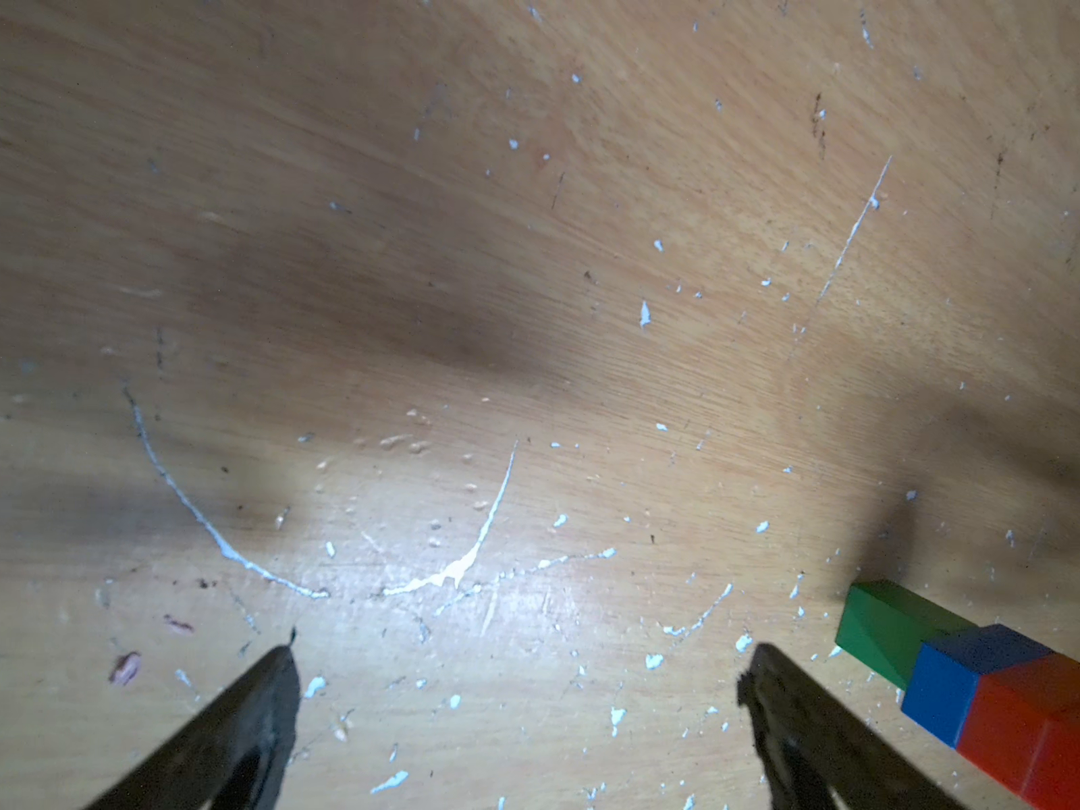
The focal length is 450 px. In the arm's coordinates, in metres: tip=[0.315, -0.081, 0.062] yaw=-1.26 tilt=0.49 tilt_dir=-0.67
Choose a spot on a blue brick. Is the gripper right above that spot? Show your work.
Blue brick: pixel (958, 656)
Where the gripper would land: (443, 547)
Error right in the picture ~ 0.195 m
Error up in the picture ~ -0.060 m
Picture right, in the arm's axes = (cos(yaw), sin(yaw)) = (cos(-1.26), sin(-1.26)) = (0.306, -0.952)
Picture up, in the arm's axes = (-sin(yaw), cos(yaw)) = (0.952, 0.306)
Move = error right * picture right + error up * picture up = 0.195 * (0.306, -0.952) + (-0.060) * (0.952, 0.306) = (0.003, -0.204) m
New position = tip + move = (0.315, -0.081) + (0.003, -0.204) = (0.318, -0.285) m
Distance to move = sqrt(0.003**2 + (-0.204)**2) = 0.204 m
Lined up (within 0.02 m)? 0.204 >= 0.02, so no
